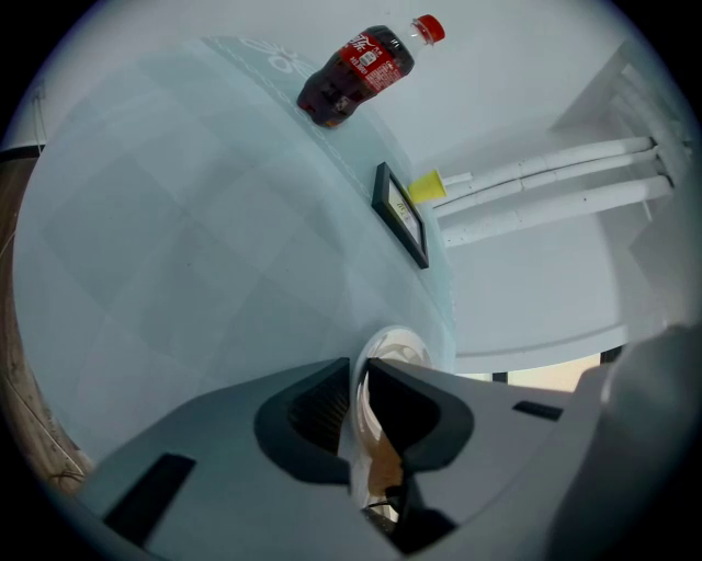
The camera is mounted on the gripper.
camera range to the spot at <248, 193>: 7.8 cm
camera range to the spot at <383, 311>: 15.7 cm
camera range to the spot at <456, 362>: 72.8 cm
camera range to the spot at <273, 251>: 8.5 cm
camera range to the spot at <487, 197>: 49.4 cm
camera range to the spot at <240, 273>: 7.0 cm
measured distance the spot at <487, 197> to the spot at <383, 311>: 69.1 cm
